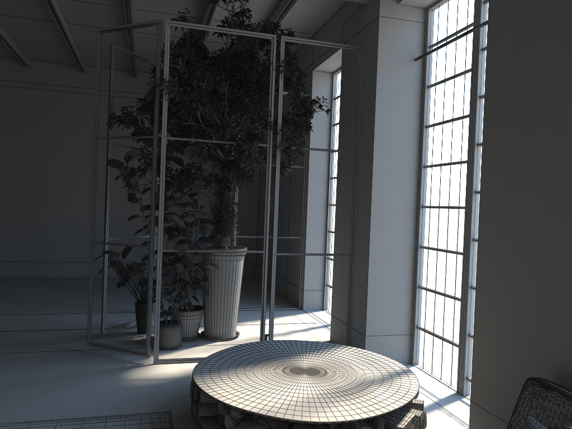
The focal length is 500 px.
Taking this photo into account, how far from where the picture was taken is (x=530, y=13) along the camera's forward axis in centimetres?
305

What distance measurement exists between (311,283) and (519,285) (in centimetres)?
493

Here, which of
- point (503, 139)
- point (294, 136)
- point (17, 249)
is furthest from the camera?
point (17, 249)

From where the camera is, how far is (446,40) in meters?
4.91

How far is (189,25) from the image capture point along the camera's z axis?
4938 millimetres

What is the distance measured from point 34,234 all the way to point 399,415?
8.87 meters

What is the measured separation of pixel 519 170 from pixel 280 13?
4.46 metres

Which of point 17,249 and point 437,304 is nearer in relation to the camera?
point 437,304

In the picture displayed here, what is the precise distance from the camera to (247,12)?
6.14m

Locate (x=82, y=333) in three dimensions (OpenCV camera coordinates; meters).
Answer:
(-2.44, 1.43, 5.96)

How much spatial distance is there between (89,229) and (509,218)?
893 centimetres

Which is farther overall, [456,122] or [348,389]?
[456,122]

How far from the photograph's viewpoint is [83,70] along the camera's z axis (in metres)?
9.86

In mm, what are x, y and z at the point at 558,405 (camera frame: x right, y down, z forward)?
(1376, 965, 2497)

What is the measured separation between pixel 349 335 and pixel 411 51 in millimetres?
3125

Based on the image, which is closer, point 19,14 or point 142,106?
point 142,106

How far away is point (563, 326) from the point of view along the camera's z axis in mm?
2724

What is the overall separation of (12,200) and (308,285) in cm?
626

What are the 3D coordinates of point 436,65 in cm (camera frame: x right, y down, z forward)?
(153, -152, 505)

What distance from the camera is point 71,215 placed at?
10107 millimetres

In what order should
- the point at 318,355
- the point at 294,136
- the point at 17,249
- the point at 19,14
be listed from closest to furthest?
1. the point at 318,355
2. the point at 294,136
3. the point at 19,14
4. the point at 17,249

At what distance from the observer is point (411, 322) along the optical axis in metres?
5.27

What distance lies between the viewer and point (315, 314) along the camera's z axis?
24.8 feet
